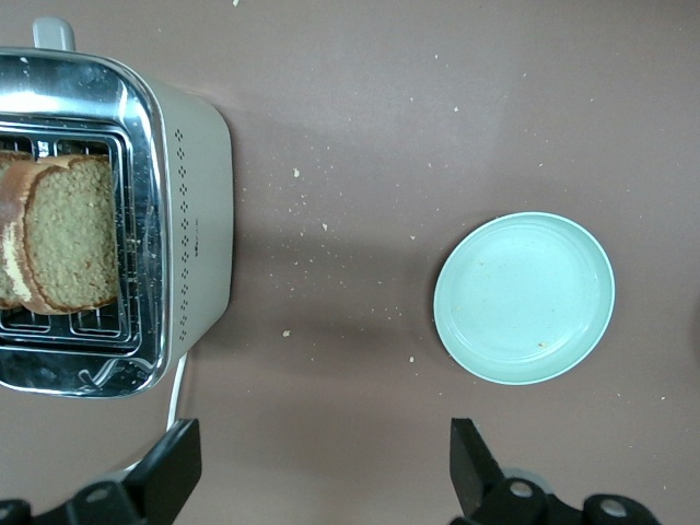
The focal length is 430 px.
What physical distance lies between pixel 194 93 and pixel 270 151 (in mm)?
98

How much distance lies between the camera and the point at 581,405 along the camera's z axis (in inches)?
20.26

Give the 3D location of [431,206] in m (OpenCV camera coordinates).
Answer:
(0.085, -0.067, 0.463)

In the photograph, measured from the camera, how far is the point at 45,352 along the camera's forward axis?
12.22 inches

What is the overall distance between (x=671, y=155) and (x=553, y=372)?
26.6cm

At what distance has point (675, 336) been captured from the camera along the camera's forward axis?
1.615ft

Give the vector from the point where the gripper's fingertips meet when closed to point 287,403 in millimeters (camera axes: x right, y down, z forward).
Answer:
(-71, 104, 355)

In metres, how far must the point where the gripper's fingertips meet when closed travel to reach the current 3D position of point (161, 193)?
0.208

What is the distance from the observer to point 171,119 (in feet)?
0.975

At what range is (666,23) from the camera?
16.48 inches

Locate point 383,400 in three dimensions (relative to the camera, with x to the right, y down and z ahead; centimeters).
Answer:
(3.6, 16.3, 51.7)

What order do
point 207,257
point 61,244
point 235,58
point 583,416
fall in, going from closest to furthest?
point 61,244
point 207,257
point 235,58
point 583,416

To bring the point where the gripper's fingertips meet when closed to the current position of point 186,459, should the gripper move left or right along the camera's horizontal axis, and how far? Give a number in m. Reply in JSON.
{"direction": "left", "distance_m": 0.044}

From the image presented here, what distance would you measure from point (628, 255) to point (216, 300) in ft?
1.480

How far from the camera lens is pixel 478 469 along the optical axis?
0.114 meters

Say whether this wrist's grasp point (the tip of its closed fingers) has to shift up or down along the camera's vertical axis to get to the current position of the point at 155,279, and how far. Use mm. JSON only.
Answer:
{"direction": "up", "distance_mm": 54}

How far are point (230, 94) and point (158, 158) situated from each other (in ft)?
0.622

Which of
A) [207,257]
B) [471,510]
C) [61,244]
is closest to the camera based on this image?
[471,510]

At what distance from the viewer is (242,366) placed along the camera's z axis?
1.671 feet

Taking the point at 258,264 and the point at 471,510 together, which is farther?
the point at 258,264

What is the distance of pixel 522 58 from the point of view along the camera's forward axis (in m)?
0.428

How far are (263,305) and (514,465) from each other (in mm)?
376

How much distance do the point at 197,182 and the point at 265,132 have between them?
0.132 m

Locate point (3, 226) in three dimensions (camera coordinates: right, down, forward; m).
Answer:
(-0.200, -0.023, 0.240)

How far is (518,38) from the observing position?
424 millimetres

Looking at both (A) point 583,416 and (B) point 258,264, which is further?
(A) point 583,416

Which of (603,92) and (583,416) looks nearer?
(603,92)
